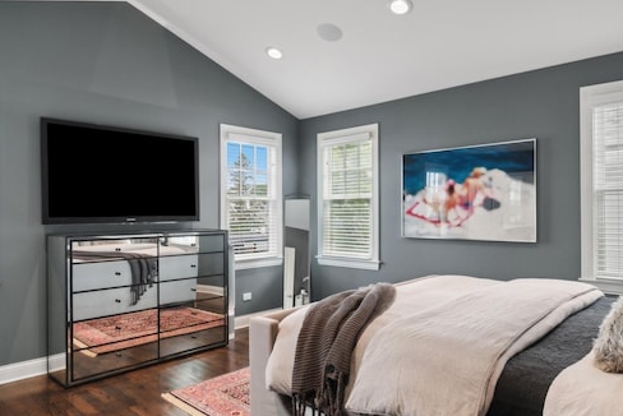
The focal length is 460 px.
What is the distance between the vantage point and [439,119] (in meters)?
4.44

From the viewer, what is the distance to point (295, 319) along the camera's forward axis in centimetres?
207

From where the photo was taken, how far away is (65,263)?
3.42 meters

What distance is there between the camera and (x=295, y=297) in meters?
5.27

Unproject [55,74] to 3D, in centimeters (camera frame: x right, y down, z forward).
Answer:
(-209, -109, 379)

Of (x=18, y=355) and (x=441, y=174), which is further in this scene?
(x=441, y=174)

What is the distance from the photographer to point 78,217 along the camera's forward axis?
380 cm

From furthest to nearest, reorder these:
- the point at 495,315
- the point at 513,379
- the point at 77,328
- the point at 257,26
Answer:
the point at 257,26 > the point at 77,328 > the point at 495,315 > the point at 513,379

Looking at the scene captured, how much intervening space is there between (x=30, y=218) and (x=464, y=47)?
147 inches

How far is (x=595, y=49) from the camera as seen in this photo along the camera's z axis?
345cm

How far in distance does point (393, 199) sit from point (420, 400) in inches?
134

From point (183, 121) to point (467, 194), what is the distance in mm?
2864

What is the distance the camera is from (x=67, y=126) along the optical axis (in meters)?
3.76

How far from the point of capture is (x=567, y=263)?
11.9 ft

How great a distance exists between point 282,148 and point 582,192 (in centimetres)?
325

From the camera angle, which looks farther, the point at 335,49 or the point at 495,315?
the point at 335,49

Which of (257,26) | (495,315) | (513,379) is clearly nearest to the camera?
(513,379)

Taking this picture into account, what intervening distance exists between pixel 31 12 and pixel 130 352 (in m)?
2.83

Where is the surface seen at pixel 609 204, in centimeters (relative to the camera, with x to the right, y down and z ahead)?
(227, -2, 347)

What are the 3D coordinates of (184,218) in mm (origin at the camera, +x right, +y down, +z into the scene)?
(-1253, 109, 4518)

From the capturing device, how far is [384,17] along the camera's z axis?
3645 mm

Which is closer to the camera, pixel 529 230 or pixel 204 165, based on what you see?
pixel 529 230

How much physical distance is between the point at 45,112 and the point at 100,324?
176cm
